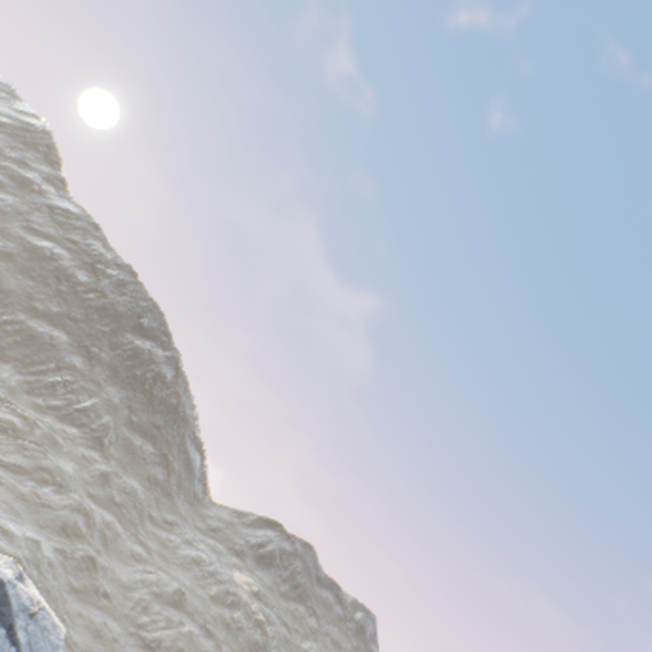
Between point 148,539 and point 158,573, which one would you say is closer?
point 158,573

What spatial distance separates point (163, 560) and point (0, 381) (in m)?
25.5

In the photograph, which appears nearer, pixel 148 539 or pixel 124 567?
pixel 124 567

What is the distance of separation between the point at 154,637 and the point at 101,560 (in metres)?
8.13

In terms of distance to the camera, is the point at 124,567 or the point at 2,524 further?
the point at 124,567

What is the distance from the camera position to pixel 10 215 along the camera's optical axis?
8972 cm

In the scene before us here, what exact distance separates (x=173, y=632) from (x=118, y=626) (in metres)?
8.25

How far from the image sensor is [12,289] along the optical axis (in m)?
80.6

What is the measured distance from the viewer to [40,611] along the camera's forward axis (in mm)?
17321

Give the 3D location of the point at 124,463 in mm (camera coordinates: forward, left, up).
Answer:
(79412, 24238, -17778)

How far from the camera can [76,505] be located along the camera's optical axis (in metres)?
56.5

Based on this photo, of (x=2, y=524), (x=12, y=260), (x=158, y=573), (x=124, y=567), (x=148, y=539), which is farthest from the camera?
(x=12, y=260)

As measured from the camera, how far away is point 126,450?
81.7 m

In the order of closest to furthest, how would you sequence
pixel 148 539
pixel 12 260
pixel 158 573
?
pixel 158 573 → pixel 148 539 → pixel 12 260

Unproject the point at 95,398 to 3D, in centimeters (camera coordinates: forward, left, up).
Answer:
(8132, 2784, -989)

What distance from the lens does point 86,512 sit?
57.6 metres

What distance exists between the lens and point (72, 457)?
224ft

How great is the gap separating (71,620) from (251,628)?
3602cm

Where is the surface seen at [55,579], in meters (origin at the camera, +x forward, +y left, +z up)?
(44.25, 18.22, -17.91)

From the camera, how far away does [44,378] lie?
7614 cm

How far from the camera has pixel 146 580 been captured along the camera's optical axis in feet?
197

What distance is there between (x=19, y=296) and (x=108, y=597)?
43286mm

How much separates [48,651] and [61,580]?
3228 centimetres
